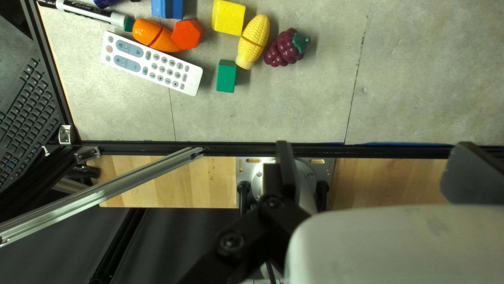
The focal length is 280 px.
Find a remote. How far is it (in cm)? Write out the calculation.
Pixel: (126, 55)
Opposite edges: (102, 46), (199, 82)
Span in pixels = √((199 − 102)² + (82 − 46)²) = 103 px
Actual span ≈ 14.9 cm
Depth = focal length × actual span / span in pixels = 280 × 14.9 / 103 = 40.5 cm
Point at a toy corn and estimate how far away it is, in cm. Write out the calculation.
Pixel: (252, 42)
Opposite edges: (240, 66), (265, 15)
Span in pixels = √((265 − 240)² + (66 − 15)²) = 57 px
Actual span ≈ 7.8 cm
Depth = focal length × actual span / span in pixels = 280 × 7.8 / 57 = 38.3 cm
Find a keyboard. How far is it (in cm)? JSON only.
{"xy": [29, 112], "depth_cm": 48.1}
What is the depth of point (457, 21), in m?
0.414
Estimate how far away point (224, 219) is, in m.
1.146
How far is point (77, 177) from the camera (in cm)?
53.6
